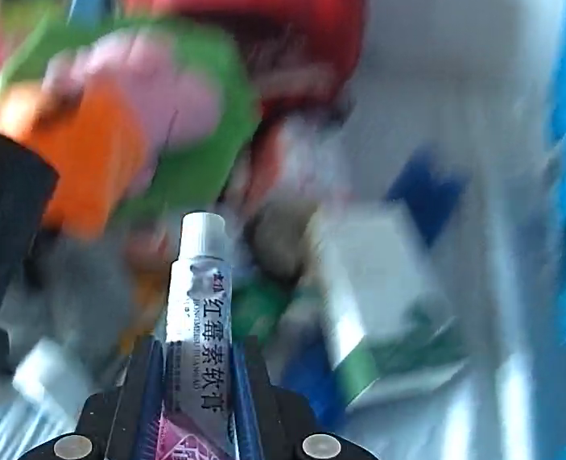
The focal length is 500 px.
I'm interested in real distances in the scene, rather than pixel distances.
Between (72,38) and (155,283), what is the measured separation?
232 millimetres

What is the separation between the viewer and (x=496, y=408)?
324 mm

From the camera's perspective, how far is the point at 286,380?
33.4 centimetres

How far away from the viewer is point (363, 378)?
0.990 ft

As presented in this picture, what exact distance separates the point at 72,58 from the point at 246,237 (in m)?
0.212

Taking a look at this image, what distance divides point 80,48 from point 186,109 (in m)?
0.123

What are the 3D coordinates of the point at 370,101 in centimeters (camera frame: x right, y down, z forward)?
(11.7, -16.3, 62.4)

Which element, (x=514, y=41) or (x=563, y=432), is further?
(x=514, y=41)

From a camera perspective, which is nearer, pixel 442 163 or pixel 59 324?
pixel 59 324

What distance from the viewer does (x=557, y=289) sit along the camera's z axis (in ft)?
1.334

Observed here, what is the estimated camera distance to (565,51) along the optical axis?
410 millimetres

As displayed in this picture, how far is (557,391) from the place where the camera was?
33.5 cm

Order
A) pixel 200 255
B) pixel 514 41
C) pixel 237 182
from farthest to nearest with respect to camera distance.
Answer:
pixel 514 41 → pixel 237 182 → pixel 200 255

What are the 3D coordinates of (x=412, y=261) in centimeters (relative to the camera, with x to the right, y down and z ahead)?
(9.7, 2.3, 36.1)

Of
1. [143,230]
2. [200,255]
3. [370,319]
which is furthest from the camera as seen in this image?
[143,230]

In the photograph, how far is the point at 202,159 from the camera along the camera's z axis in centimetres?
39.8

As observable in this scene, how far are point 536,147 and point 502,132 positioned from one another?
0.049m

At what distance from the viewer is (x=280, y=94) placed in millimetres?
444

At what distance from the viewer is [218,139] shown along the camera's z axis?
0.405m

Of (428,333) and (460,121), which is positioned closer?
(428,333)

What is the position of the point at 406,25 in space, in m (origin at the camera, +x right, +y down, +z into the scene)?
(0.189, -0.292, 0.667)

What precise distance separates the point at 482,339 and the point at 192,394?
0.316m

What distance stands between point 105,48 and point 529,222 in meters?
0.430
